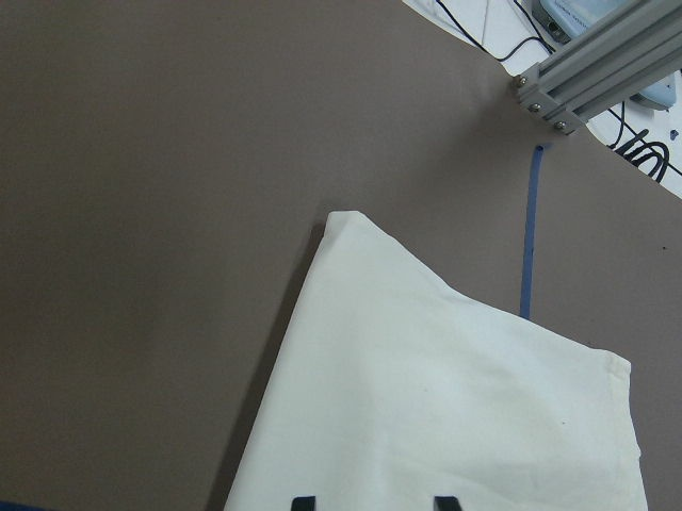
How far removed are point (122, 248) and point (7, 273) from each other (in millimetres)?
49

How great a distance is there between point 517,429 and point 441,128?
0.227m

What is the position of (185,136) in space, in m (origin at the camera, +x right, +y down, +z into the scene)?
(-0.088, -0.069, 0.279)

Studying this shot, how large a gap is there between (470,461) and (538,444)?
0.064 metres

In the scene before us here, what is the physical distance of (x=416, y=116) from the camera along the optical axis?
1.232 ft

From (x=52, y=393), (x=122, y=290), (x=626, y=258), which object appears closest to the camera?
(x=52, y=393)

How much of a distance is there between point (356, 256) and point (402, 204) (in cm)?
5.8

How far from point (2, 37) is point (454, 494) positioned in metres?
0.351

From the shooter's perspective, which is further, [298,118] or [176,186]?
[298,118]

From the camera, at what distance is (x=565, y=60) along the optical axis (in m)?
0.401

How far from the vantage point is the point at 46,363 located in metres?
0.217

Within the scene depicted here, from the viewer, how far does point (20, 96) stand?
9.54 inches

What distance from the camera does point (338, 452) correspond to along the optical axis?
269 mm

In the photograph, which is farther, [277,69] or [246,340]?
[277,69]

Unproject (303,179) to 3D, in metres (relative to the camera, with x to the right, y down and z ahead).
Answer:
(-0.024, -0.050, 0.310)

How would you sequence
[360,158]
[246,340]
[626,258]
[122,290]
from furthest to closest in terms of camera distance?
[626,258]
[360,158]
[246,340]
[122,290]

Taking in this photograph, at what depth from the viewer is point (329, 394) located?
276mm

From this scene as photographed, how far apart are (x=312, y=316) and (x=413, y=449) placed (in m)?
0.100

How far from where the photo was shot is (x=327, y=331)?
0.287m

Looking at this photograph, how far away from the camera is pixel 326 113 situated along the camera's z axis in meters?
0.334

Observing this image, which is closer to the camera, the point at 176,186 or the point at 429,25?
the point at 176,186

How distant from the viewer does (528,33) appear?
2.234 ft

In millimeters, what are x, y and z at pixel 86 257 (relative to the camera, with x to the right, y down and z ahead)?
(-122, -1, 237)
